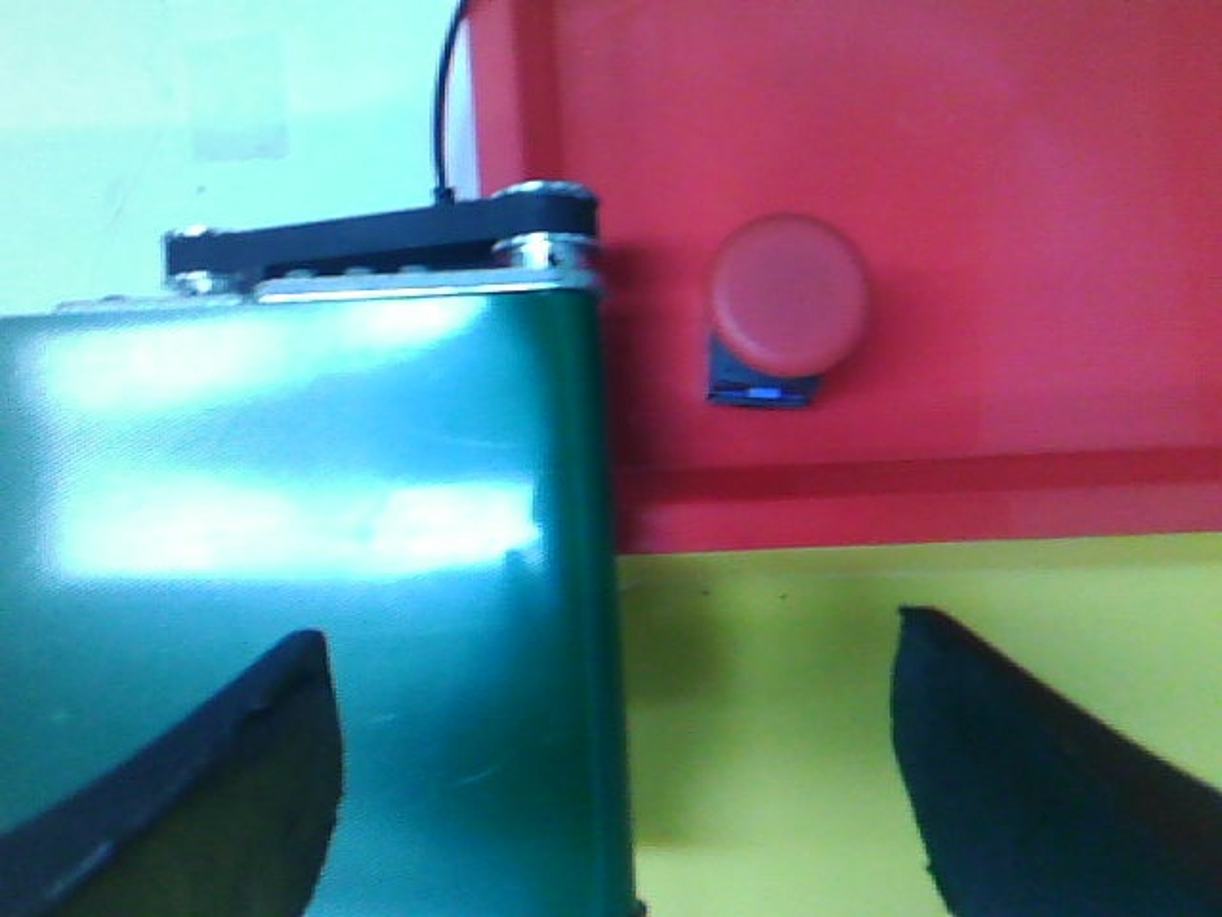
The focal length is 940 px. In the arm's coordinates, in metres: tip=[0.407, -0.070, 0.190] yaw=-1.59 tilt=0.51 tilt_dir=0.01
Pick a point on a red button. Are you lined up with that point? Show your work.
Red button: pixel (791, 295)
Going straight down, the gripper lands at: (635, 624)
Offset right in the image ~ 0.039 m
Offset up in the image ~ 0.077 m
Image right, in the arm's axes = (cos(yaw), sin(yaw)) = (cos(-1.59), sin(-1.59)) = (-0.019, -1.000)
Image up, in the arm's axes = (-sin(yaw), cos(yaw)) = (1.000, -0.019)
Move = offset right * image right + offset up * image up = 0.039 * (-0.019, -1.000) + 0.077 * (1.000, -0.019) = (0.076, -0.040) m
Target = tip + move = (0.407, -0.070) + (0.076, -0.040) = (0.483, -0.110) m
Length of the move = sqrt(0.076**2 + (-0.040)**2) = 0.086 m
Lined up (within 0.02 m)? 0.086 >= 0.02, so no
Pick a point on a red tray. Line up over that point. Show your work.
Red tray: pixel (1016, 161)
Going straight down, the gripper lands at: (635, 624)
Offset right in the image ~ 0.122 m
Offset up in the image ~ 0.140 m
Image right, in the arm's axes = (cos(yaw), sin(yaw)) = (cos(-1.59), sin(-1.59)) = (-0.019, -1.000)
Image up, in the arm's axes = (-sin(yaw), cos(yaw)) = (1.000, -0.019)
Move = offset right * image right + offset up * image up = 0.122 * (-0.019, -1.000) + 0.140 * (1.000, -0.019) = (0.138, -0.125) m
Target = tip + move = (0.407, -0.070) + (0.138, -0.125) = (0.545, -0.195) m
Length of the move = sqrt(0.138**2 + (-0.125)**2) = 0.186 m
Lined up to begin with (within 0.02 m)? 0.186 >= 0.02, so no
